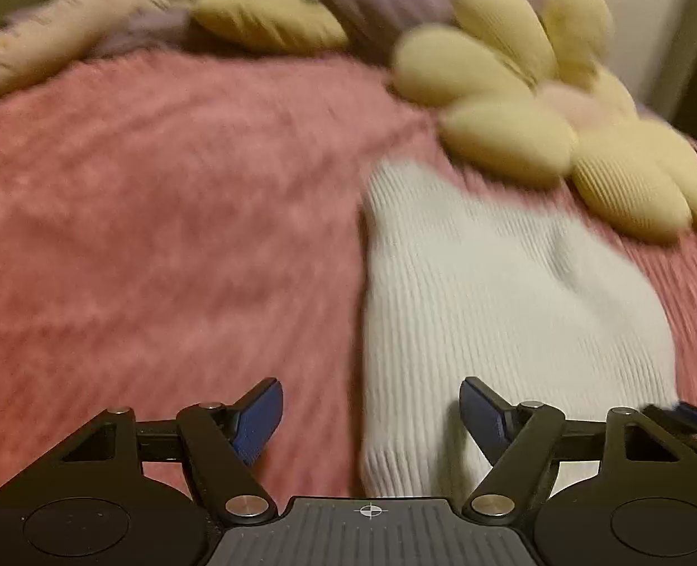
- Depth to the folded white sweater at pixel [496, 306], please. Measure in m. Don't guess: give "N/A" if it isn't shown.
- 0.214 m.
- Does this frame include the bedspread?
- Yes.
- does the spot at pixel [388, 407] exceed 0.42 m in distance from the camera
- No.
- Give a pixel on a flower-shaped cushion, and its distance along the optical axis in m. Don't guess: give "N/A" if it isn't shown.
- [552, 128], 0.402 m
